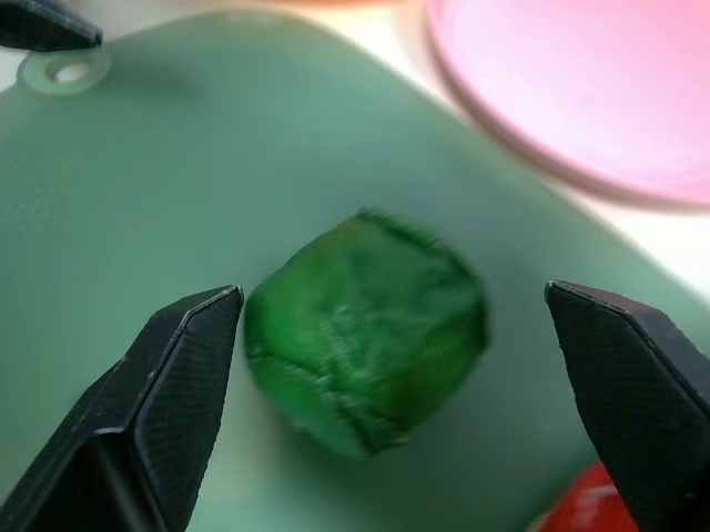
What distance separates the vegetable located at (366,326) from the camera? It's 9.1 centimeters away.
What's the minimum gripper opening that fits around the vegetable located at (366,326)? Approximately 5.4 centimeters.
